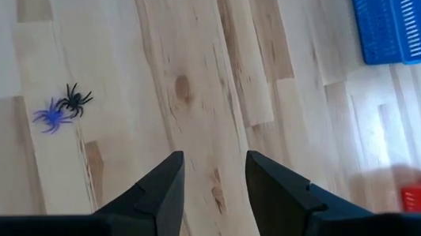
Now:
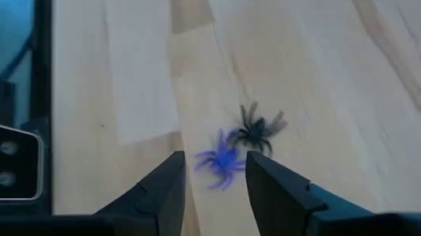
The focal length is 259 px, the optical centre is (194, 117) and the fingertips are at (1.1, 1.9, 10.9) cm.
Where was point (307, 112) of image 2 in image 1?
[105, 93]
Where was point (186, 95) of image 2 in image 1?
[27, 71]
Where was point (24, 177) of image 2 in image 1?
out of view
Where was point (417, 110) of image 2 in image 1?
[157, 98]
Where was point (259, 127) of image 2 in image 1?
[77, 98]
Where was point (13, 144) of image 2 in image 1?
out of view
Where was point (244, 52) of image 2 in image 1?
[72, 48]
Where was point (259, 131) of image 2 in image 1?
[76, 101]
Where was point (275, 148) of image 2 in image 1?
[85, 112]
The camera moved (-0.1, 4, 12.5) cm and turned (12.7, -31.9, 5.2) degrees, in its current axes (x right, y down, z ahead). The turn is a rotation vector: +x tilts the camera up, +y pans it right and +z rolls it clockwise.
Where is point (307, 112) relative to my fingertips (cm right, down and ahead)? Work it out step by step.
Match in image 1: (105, 93)
Lens distortion: small
Corrected for the turn = (105, 93) rotated by (-12.7, 31.9, -5.2) degrees = (255, 153)
Shift in x = 255 - 307 = -52 px
Pixels from centre = 255 - 194 = 61 px
Depth = (focal length × move right - pixels from centre × move ahead) / shift = (259 × (-0.1) - 61 × 12.5) / (-52) = (-25.9 - 762.5) / (-52) = -788.4 / (-52) = 15.2 cm
Right of the camera = (x - centre x) × depth / focal length = (307 - 194) × 15.2 / 259 = 6.6 cm
Down from the camera = (y - centre y) × depth / focal length = (112 - 117) × 15.2 / 259 = -0.3 cm
From the fingertips = (right, down, depth) - fingertips = (6.6, -0.3, 15.2) - (1.1, 1.9, 10.9) = (5.5, -2.2, 4.3) cm
Between the fingers? no
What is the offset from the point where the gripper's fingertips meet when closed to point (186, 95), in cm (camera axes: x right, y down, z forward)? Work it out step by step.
Match in image 1: (27, 71)
Lens distortion: small
Corrected for the turn = (27, 71) rotated by (-12.7, 31.9, -5.2) degrees = (190, 140)
Shift in y = 140 - 95 = 45 px
Pixels from centre = 140 - 117 = 23 px
Depth = (focal length × move down - pixels from centre × move ahead) / shift = (259 × 4 - 23 × 12.5) / 45 = (1036 - 287.5) / 45 = 748.5 / 45 = 16.6 cm
Right of the camera = (x - centre x) × depth / focal length = (186 - 194) × 16.6 / 259 = -0.5 cm
Down from the camera = (y - centre y) × depth / focal length = (95 - 117) × 16.6 / 259 = -1.4 cm
From the fingertips = (right, down, depth) - fingertips = (-0.5, -1.4, 16.6) - (1.1, 1.9, 10.9) = (-1.6, -3.3, 5.7) cm
Between the fingers? no
